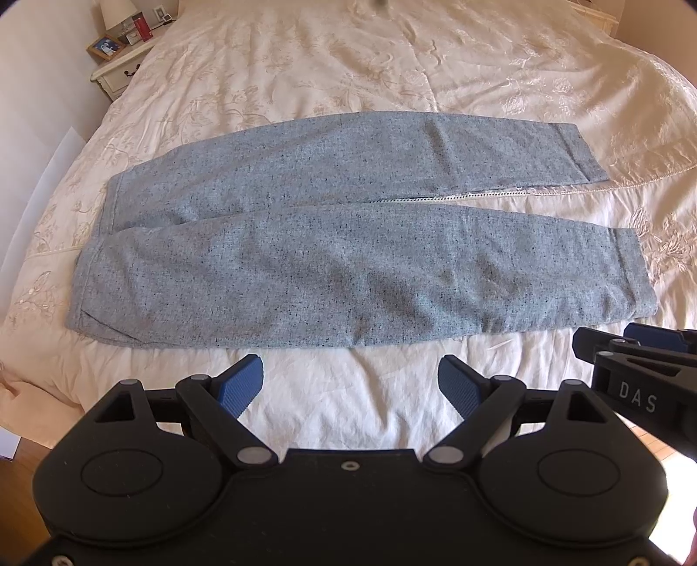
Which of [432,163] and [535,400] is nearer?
[535,400]

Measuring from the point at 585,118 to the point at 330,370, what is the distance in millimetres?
658

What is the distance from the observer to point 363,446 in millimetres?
304

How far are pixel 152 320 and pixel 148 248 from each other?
0.108 metres

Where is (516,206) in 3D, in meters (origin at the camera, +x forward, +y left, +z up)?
(0.392, -0.223, 0.108)

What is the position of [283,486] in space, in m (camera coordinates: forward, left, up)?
(0.052, 0.013, -0.038)

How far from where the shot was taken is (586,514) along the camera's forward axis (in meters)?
0.035

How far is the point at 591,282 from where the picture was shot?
329 millimetres

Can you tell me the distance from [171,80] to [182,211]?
0.587m

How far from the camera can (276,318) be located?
0.356m

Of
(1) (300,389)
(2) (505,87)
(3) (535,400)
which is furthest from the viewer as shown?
(2) (505,87)

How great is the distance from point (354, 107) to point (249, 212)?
271mm

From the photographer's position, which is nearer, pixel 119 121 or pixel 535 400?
pixel 535 400

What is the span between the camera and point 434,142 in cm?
44.7

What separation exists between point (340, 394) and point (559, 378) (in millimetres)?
249

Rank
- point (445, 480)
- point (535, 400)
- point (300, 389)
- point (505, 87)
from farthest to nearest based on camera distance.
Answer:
1. point (505, 87)
2. point (300, 389)
3. point (535, 400)
4. point (445, 480)

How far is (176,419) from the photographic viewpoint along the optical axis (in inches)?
3.38

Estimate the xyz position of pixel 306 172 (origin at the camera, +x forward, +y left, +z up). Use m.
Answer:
(0.435, 0.066, 0.160)

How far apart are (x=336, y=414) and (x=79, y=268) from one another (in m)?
0.473

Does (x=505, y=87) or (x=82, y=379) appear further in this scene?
(x=505, y=87)

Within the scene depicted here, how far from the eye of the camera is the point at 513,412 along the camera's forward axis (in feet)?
0.258

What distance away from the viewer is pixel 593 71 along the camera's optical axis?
0.498 meters

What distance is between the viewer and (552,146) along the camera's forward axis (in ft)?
1.445
